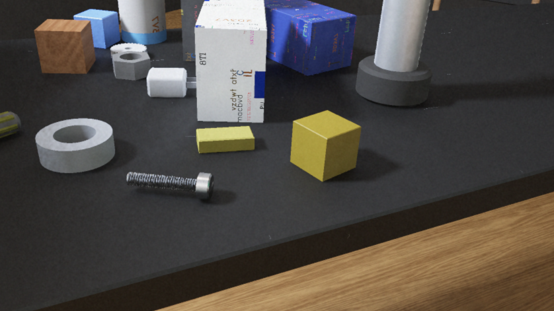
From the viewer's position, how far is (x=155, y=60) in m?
0.615

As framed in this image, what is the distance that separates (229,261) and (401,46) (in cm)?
30.6

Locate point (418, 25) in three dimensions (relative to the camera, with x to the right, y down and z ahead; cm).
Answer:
(14.0, -13.0, 49.7)

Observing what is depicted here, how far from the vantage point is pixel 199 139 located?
0.412 meters

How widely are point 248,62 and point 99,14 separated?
296 mm

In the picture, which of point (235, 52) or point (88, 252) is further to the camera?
point (235, 52)

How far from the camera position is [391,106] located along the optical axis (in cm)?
52.3

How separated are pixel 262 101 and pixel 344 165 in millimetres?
110

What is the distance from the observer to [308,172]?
39.7cm

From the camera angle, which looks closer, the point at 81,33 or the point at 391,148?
the point at 391,148

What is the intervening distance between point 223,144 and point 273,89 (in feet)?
0.506

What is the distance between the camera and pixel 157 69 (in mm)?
523

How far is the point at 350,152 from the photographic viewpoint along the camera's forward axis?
1.295ft

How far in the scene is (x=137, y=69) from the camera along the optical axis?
55.0cm

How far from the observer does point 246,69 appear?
0.447 meters

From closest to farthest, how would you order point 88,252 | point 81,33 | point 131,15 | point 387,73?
point 88,252 < point 387,73 < point 81,33 < point 131,15

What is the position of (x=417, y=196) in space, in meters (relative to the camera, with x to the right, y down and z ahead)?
(0.106, 0.031, 0.376)
